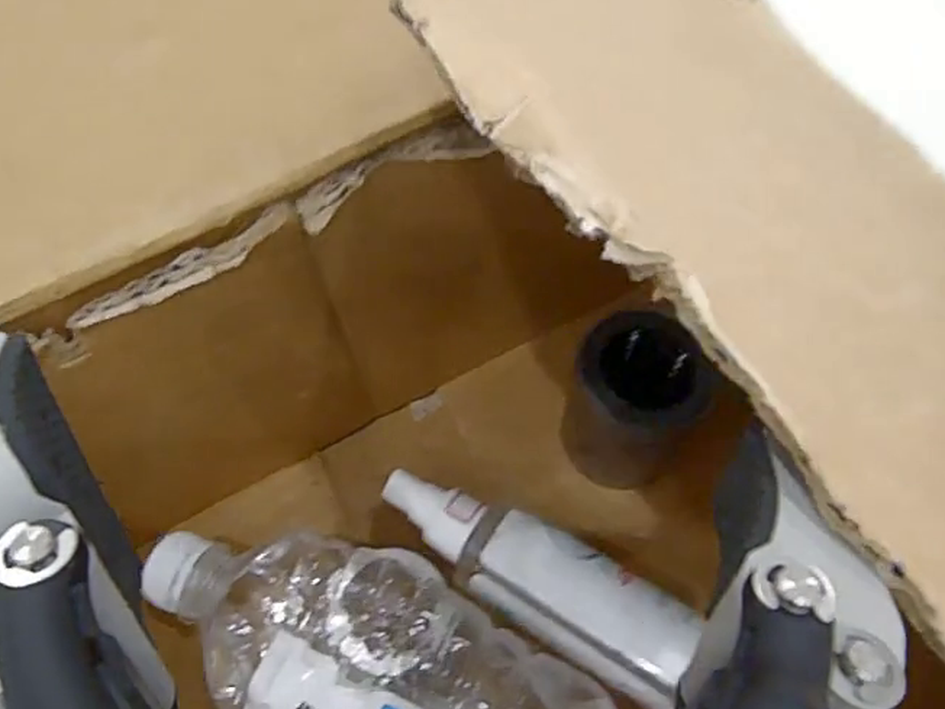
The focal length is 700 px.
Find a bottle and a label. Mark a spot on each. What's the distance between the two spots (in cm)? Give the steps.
Bottle: pixel (547, 582), depth ≈ 24.1 cm
Label: pixel (309, 703), depth ≈ 20.8 cm
Offset across the image ≈ 8.3 cm
Depth offset = 24.1 - 20.8 = 3.3 cm
Straight-line distance = √(offset across the image² + depth offset²) = √(8.3² + 3.3²) = 8.9 cm
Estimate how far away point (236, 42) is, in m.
0.20
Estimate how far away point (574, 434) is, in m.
0.28
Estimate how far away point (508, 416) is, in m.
0.31
